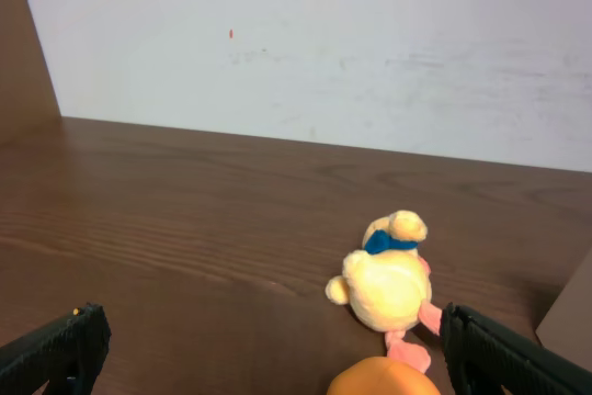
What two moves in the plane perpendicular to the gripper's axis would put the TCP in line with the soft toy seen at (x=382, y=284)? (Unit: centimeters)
Right by 8.3 cm / down by 10.2 cm.
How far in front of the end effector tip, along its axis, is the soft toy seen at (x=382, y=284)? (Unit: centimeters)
About 13.9 cm.
